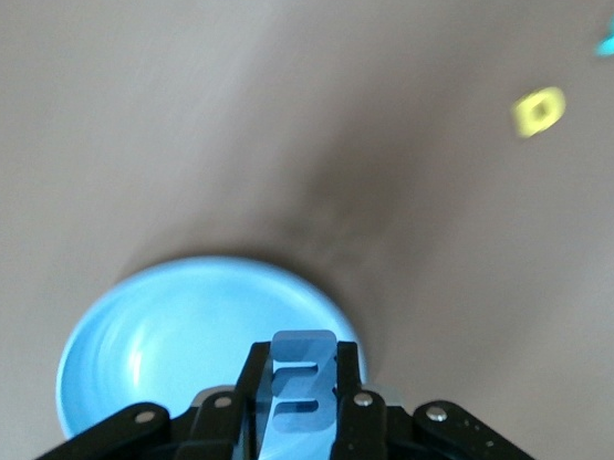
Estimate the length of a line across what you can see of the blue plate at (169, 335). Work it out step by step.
Real span ≈ 16.8 cm
Edges: (57, 385), (306, 282)
Span in the image = √((306 - 57)² + (385 - 282)²) = 269 px
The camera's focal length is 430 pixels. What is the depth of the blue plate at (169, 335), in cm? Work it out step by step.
Distance from the camera = focal length · real span / span in the image = 430 · 16.8 / 269 = 26.9 cm
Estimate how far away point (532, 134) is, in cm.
28.1
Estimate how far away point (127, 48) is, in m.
0.24
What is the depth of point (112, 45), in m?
0.24
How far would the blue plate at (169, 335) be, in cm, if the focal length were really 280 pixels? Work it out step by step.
Distance from the camera = focal length · real span / span in the image = 280 · 16.8 / 269 = 17.5 cm
